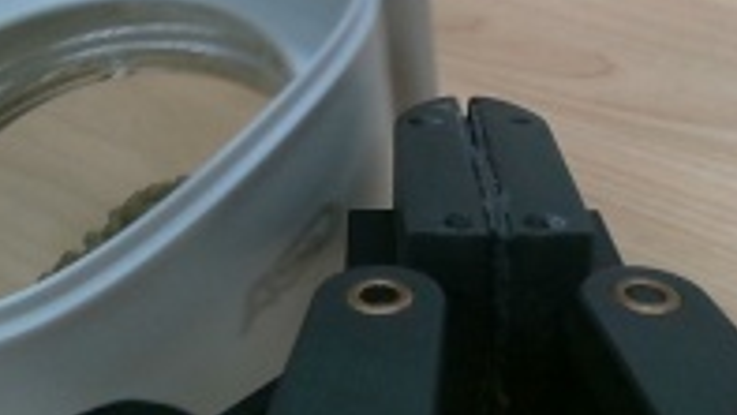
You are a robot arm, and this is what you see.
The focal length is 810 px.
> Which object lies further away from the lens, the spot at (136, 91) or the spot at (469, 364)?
The spot at (136, 91)
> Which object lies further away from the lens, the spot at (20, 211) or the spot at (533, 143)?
The spot at (20, 211)
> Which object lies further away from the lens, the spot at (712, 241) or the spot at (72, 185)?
The spot at (72, 185)
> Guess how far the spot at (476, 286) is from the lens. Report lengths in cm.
8.3 centimeters
